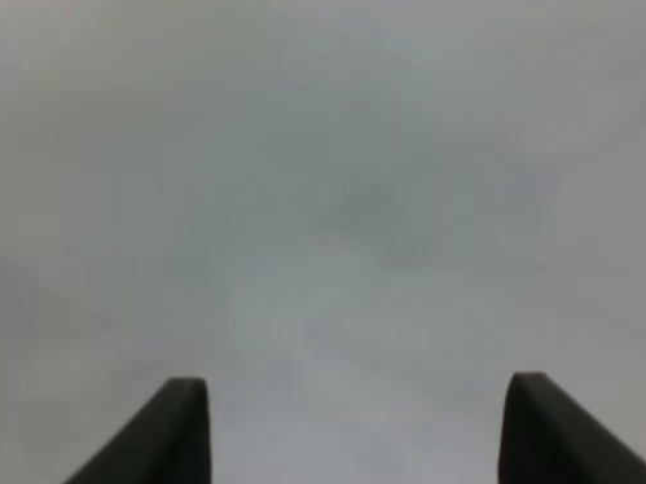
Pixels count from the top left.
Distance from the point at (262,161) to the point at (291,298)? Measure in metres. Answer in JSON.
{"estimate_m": 0.038}
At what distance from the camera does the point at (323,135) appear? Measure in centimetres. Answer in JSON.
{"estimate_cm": 20.3}
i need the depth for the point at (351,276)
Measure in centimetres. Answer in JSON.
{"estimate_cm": 18.9}
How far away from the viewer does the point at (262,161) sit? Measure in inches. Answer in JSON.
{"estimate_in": 8.0}
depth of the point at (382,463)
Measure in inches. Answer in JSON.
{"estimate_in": 6.8}
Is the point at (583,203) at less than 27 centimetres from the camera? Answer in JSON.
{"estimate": true}
